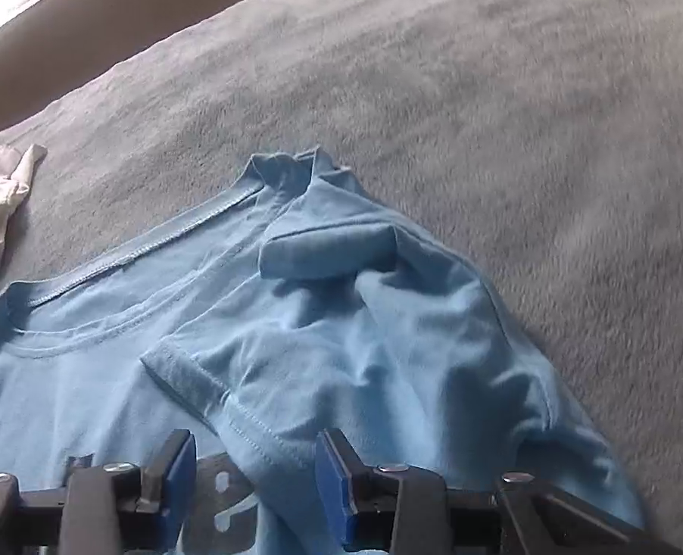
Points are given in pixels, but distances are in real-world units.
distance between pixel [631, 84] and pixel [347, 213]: 20.0 centimetres.
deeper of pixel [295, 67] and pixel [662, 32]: Pixel [295, 67].
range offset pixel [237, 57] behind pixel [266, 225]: 24.1 centimetres.
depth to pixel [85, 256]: 37.9 centimetres.
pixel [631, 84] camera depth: 30.3 centimetres.
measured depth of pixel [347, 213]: 27.5 centimetres.
